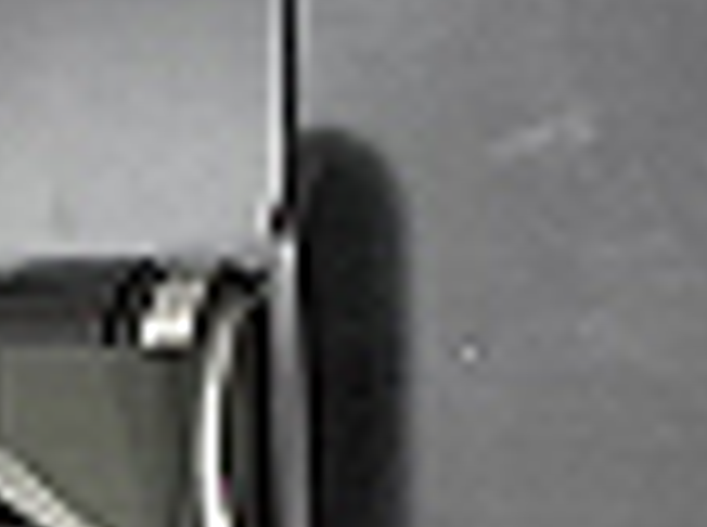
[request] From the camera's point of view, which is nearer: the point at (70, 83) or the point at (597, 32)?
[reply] the point at (597, 32)
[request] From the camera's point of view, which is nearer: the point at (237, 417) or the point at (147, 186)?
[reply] the point at (237, 417)
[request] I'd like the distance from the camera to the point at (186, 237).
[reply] 47.8 centimeters
